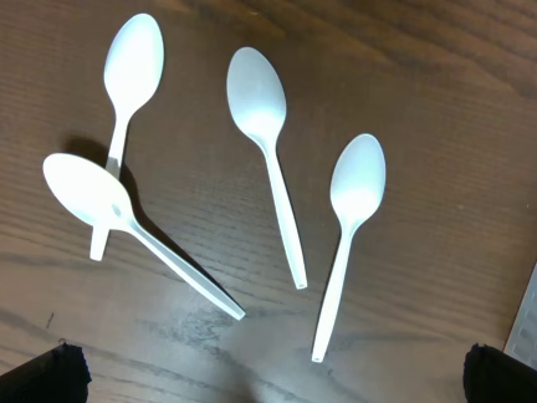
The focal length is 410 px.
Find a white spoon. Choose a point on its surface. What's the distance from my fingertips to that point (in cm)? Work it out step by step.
Where the fingertips would meet: pixel (267, 368), depth ≈ 9.5 cm
White spoon: pixel (256, 95), depth ≈ 26.5 cm
Forward = object depth - fingertip depth = 26.5 - 9.5 = 17.0 cm
Right of the fingertips ≈ -0.9 cm
Down from the fingertips ≈ -11.9 cm
Distance = √(forward² + right² + down²) = √(17.0² + (-0.9)² + (-11.9)²) = 20.8 cm
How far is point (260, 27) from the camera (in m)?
0.263
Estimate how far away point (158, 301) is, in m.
0.294
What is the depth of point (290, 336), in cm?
30.0
